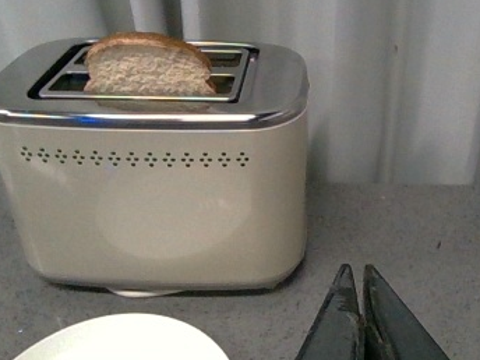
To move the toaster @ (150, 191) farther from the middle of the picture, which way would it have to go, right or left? left
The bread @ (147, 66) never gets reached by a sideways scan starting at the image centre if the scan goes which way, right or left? right
